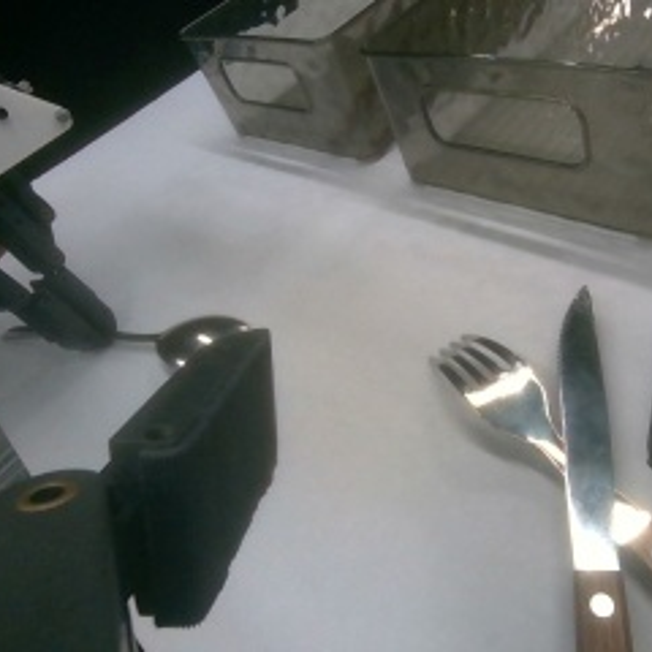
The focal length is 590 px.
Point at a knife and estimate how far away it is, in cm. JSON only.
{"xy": [599, 590], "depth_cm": 15.6}
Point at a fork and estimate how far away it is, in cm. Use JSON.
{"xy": [493, 376], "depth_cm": 21.1}
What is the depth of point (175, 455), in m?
0.07
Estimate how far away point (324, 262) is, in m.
0.30
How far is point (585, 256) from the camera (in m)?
0.25
